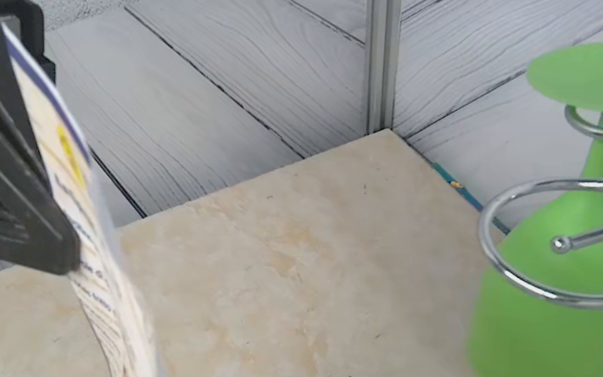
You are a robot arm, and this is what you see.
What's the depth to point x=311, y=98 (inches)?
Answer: From where the picture was taken, point x=311, y=98 is about 28.3 inches away.
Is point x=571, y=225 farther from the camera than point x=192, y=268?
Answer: no
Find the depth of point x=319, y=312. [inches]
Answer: From the lens, point x=319, y=312 is about 20.5 inches away.
